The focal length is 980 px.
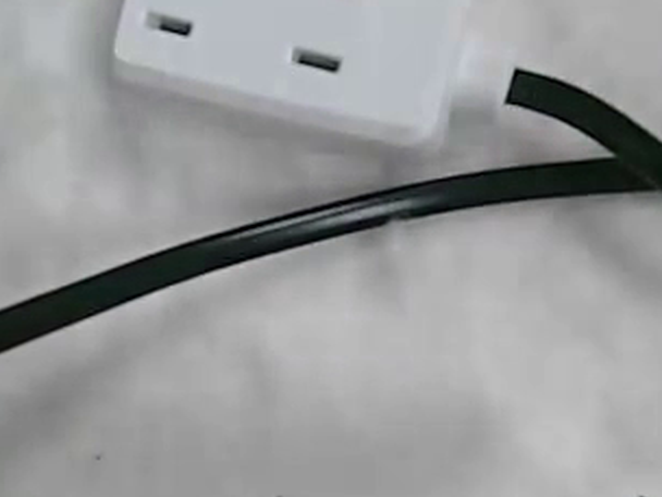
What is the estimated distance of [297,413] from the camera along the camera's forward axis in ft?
0.501

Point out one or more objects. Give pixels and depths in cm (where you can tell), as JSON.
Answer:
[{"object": "black cable", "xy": [366, 216]}, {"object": "white outlet block", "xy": [295, 9], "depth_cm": 13.8}]

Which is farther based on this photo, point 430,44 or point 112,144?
point 112,144

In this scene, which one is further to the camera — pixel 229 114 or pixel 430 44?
pixel 229 114

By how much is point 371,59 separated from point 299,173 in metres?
0.027

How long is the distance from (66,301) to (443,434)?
59 mm

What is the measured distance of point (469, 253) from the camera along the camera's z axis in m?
0.151

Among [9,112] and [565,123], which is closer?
[565,123]

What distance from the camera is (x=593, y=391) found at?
0.477 feet

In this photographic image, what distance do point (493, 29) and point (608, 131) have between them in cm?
2.7

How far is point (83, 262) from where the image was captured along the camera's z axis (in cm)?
16.1

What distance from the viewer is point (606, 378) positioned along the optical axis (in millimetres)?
145

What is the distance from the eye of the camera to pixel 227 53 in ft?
0.458

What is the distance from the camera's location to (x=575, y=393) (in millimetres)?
146

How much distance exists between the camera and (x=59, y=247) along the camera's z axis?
162 mm

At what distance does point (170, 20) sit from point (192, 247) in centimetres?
3.2

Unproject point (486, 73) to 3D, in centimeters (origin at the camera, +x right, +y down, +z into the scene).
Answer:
(2.2, -2.4, 14.1)

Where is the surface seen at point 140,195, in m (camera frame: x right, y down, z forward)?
(-0.031, -0.008, 0.161)
